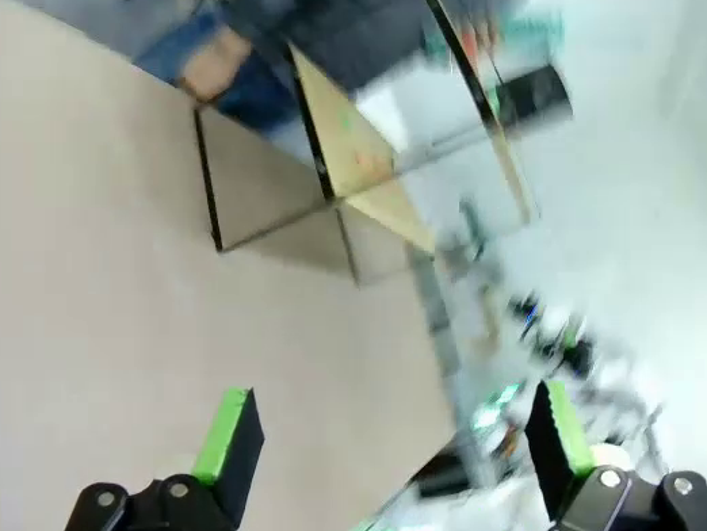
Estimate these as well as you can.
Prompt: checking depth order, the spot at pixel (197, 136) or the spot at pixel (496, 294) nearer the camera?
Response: The spot at pixel (197, 136).

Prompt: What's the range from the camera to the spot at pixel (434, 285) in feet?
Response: Approx. 6.7 feet.

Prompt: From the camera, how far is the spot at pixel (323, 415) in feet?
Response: Approx. 2.1 feet.

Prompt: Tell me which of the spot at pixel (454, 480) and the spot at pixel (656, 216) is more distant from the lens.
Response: The spot at pixel (656, 216).

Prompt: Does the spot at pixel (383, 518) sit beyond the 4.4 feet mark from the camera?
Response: No.

